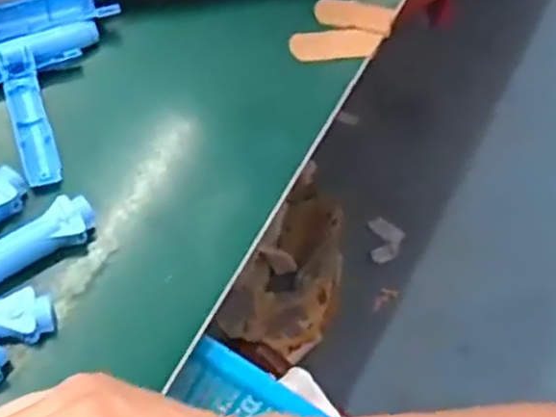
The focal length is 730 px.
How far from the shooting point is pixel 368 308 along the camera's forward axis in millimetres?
1211

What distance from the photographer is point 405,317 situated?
4.116 ft

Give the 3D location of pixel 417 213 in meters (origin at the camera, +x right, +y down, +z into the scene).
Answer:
(0.241, 0.009, 1.328)

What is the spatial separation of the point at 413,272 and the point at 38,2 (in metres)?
0.982

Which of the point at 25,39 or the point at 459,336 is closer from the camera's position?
the point at 25,39

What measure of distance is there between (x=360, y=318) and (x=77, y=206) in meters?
0.900

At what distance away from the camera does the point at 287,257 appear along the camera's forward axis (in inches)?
45.30

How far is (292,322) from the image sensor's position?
43.91 inches

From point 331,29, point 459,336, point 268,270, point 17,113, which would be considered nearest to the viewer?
point 17,113

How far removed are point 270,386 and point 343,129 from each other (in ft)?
2.898

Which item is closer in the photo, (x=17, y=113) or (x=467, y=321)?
(x=17, y=113)

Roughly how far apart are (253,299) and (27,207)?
0.783 metres

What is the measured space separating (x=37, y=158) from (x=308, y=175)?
2.818 feet

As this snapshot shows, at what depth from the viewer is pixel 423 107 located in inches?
54.45

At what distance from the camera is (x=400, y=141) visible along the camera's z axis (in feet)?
4.353

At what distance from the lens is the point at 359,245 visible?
1.246 metres

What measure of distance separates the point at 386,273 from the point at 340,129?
0.252 m

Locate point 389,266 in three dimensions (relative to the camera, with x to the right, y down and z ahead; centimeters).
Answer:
(18.4, 9.7, 126.3)

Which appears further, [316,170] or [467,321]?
[467,321]

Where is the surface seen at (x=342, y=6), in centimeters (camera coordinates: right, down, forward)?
(3.9, -12.5, 46.3)

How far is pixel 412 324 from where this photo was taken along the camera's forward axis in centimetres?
126.4

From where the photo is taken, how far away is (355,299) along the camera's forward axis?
1.216 metres

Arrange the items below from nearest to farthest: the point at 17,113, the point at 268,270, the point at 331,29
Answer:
the point at 17,113 → the point at 331,29 → the point at 268,270
